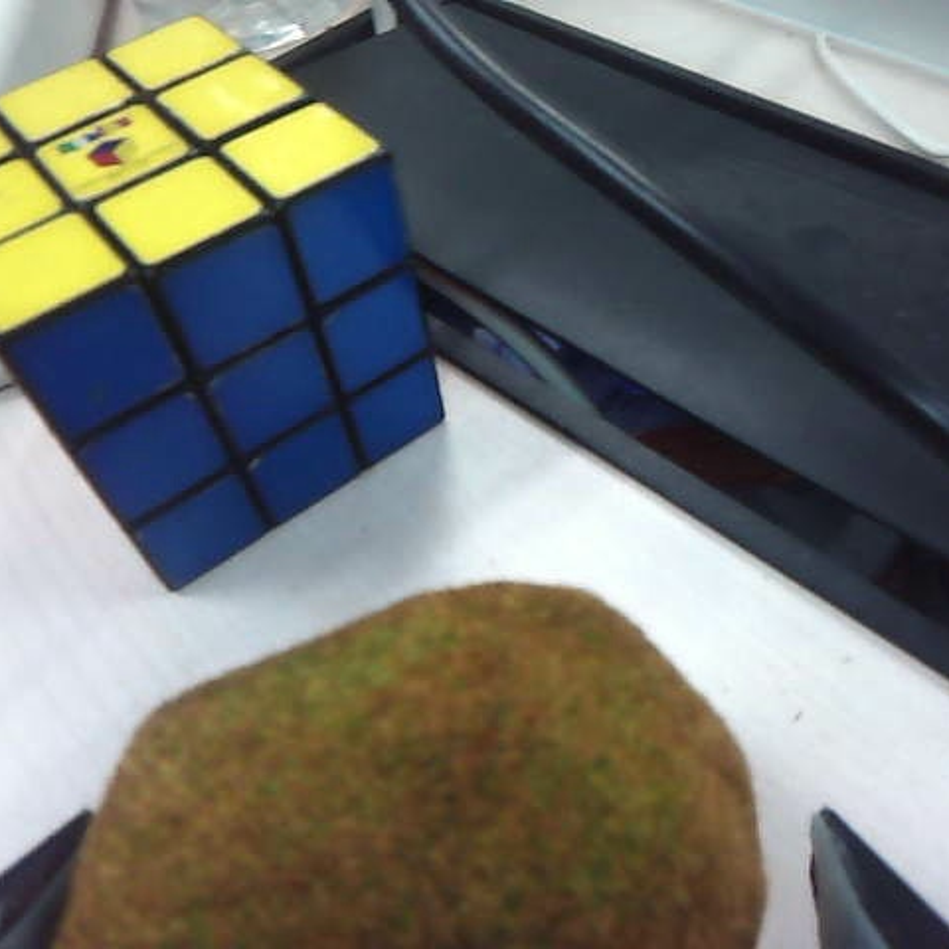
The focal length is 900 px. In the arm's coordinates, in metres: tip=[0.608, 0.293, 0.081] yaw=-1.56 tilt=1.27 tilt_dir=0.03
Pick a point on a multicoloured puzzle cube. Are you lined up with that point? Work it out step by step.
Multicoloured puzzle cube: at (186, 289)
Going straight down, the gripper lands at: (457, 821)
Gap right in the picture: about -0.037 m
Gap up in the picture: about 0.058 m
Picture right, in the arm's axes = (cos(yaw), sin(yaw)) = (cos(-1.56), sin(-1.56)) = (0.011, -1.000)
Picture up, in the arm's axes = (-sin(yaw), cos(yaw)) = (1.000, 0.011)
Move = gap right * picture right + gap up * picture up = -0.037 * (0.011, -1.000) + 0.058 * (1.000, 0.011) = (0.058, 0.038) m
Target = tip + move = (0.608, 0.293) + (0.058, 0.038) = (0.666, 0.331) m
Length of the move = sqrt(0.058^2 + 0.038^2) = 0.069 m
Lined up (within 0.02 m)? 0.069 >= 0.02, so no
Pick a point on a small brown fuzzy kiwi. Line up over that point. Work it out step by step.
Small brown fuzzy kiwi: at (424, 779)
Going straight down, the gripper lands at: (457, 821)
Gap right in the picture: about 0.000 m
Gap up in the picture: about -0.004 m
Picture right, in the arm's axes = (cos(yaw), sin(yaw)) = (cos(-1.56), sin(-1.56)) = (0.011, -1.000)
Picture up, in the arm's axes = (-sin(yaw), cos(yaw)) = (1.000, 0.011)
Move = gap right * picture right + gap up * picture up = 0.000 * (0.011, -1.000) + (-0.004) * (1.000, 0.011) = (-0.004, 0.000) m
Target = tip + move = (0.608, 0.293) + (-0.004, 0.000) = (0.604, 0.293) m
Length of the move = sqrt((-0.004)^2 + 0.000^2) = 0.004 m
Lined up before the move (within 0.02 m)? 0.004 < 0.02, so yes
